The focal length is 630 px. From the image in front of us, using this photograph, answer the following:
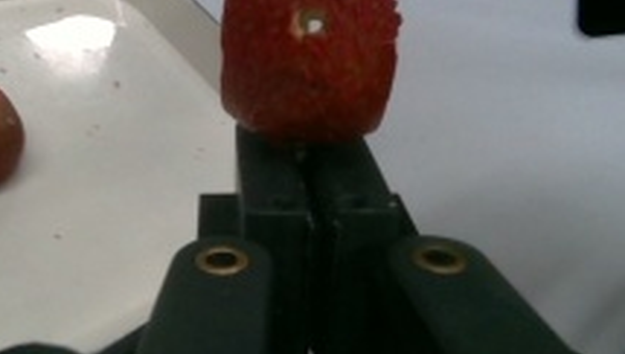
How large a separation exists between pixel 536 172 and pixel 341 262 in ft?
0.647

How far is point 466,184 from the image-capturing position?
0.236 metres

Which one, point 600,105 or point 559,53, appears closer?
point 600,105

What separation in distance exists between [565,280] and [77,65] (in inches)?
6.84

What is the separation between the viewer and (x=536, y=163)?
260 millimetres

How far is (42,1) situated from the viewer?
0.715 ft

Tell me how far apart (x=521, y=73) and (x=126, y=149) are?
0.202 meters

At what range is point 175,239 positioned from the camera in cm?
16.9

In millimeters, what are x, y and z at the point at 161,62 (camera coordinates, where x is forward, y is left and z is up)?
(218, 54, 41)

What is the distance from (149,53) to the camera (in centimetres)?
21.9

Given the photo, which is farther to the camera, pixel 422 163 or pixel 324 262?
pixel 422 163

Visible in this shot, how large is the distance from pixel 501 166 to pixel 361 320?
186 millimetres

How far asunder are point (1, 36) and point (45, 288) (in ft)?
0.326

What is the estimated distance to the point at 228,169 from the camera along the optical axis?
0.193 metres

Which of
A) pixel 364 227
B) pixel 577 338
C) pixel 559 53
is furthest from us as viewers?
pixel 559 53

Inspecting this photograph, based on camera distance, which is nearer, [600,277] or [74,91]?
[74,91]

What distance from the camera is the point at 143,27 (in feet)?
0.750

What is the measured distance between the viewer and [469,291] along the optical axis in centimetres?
6.7

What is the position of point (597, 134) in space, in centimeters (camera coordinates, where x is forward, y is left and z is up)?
(29.1, -12.1, 1.9)

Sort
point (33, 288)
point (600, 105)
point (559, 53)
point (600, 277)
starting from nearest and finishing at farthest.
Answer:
1. point (33, 288)
2. point (600, 277)
3. point (600, 105)
4. point (559, 53)

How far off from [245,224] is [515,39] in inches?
11.47

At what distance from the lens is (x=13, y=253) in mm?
147

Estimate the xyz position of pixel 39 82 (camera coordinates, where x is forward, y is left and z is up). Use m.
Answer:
(0.189, 0.087, 0.030)
